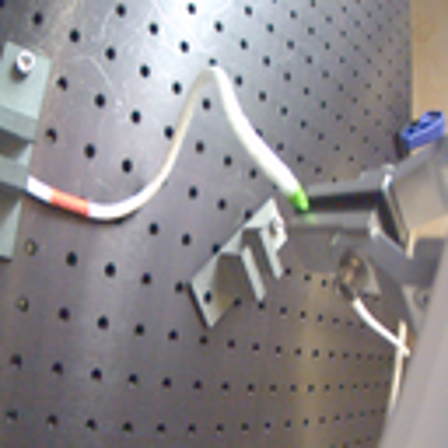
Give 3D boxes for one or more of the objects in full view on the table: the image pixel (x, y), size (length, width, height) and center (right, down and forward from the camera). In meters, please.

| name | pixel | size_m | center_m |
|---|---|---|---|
| gray metal bracket | [239, 267] | [0.087, 0.032, 0.029] | [0.019, 0.020, 0.259] |

